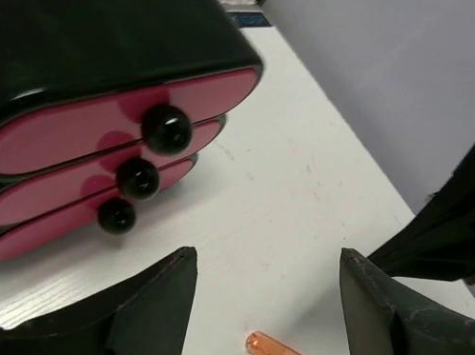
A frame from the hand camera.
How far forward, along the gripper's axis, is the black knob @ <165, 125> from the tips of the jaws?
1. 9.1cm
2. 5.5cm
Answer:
1
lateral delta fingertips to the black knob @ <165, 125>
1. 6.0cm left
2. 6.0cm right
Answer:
1
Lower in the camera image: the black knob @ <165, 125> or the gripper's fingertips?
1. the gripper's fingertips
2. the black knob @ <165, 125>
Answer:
1
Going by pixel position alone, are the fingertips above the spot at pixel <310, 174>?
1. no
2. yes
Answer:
1
